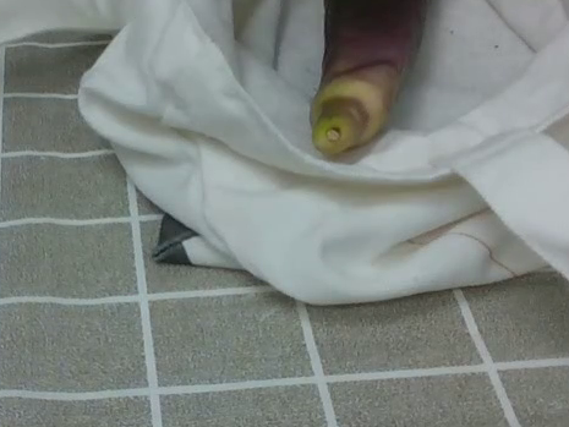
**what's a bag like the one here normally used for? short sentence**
It's normally used for carrying groceries or other everyday items.

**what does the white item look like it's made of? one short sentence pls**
It looks like soft woven fabric, probably cotton or canvas.

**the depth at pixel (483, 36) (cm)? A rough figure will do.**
~43 cm

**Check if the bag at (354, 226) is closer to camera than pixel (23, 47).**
yes

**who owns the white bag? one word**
Unknown

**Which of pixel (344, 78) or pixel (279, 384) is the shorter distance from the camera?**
pixel (279, 384)

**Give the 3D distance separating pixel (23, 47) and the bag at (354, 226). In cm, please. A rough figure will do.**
~18 cm

